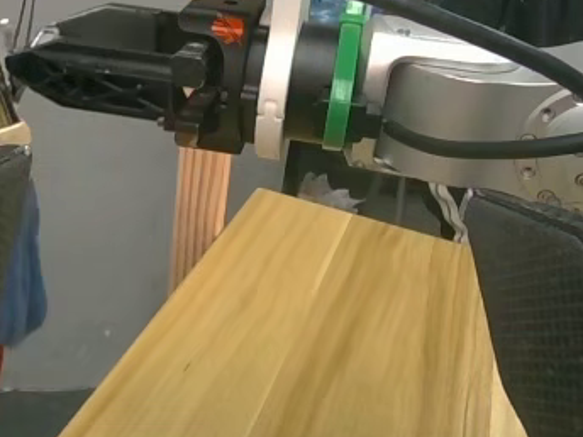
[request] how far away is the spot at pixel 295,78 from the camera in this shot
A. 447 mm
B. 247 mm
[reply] B
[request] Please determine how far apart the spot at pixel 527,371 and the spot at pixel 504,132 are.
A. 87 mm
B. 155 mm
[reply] B
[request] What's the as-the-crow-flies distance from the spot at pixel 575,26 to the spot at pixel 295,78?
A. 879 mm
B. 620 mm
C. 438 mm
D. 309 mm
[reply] A
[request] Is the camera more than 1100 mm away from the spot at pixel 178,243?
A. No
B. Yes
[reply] A
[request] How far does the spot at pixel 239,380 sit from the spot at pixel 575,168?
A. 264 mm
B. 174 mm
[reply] A
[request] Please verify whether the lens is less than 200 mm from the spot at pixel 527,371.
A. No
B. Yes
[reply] B
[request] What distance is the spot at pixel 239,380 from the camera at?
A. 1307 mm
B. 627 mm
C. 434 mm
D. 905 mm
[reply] C
